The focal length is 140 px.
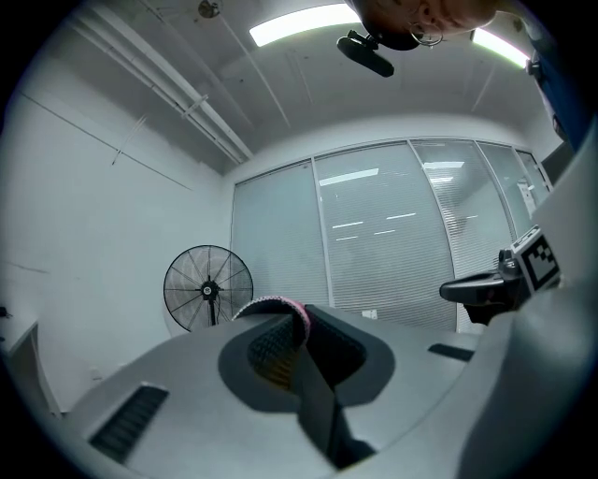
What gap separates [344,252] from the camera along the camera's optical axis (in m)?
1.108

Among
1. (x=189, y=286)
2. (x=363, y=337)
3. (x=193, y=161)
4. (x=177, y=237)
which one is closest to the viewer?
(x=363, y=337)

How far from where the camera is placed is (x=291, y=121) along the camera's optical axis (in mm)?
1589

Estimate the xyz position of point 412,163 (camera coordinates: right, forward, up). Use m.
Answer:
(1.094, 1.037, 0.738)

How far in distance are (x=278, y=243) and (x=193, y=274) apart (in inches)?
30.99

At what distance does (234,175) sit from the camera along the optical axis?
1.681 meters

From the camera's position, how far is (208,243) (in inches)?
54.32

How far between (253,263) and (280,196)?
0.723 metres

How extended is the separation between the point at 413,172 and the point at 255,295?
189.1 cm

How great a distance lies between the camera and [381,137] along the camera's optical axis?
46.12 inches

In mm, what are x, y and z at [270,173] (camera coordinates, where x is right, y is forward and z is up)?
(-319, 1513, 762)

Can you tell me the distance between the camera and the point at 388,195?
1071 mm

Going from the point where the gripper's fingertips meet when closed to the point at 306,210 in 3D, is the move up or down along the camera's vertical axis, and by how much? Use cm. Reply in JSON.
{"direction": "up", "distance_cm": 33.1}

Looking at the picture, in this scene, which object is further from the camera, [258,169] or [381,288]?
[258,169]

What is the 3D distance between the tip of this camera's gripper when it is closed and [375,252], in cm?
109.7

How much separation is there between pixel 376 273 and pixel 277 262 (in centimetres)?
84.4

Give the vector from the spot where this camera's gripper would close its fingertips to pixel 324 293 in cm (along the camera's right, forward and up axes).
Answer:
(20.5, 98.2, -37.8)

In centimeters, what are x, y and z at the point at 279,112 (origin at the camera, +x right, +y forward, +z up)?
(-27.3, 165.4, 187.6)

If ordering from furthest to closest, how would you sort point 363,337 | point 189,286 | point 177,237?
point 177,237, point 189,286, point 363,337

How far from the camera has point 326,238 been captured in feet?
3.858

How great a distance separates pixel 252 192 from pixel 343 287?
1.366 meters

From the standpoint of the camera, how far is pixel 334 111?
1.424m

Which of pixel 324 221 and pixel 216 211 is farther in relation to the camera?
pixel 216 211

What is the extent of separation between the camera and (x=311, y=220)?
4.106 feet

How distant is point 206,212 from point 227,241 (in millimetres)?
416

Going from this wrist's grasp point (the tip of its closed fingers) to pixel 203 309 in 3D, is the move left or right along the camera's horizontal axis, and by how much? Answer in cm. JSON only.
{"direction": "left", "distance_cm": 80.3}

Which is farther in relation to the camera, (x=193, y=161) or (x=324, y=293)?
(x=193, y=161)
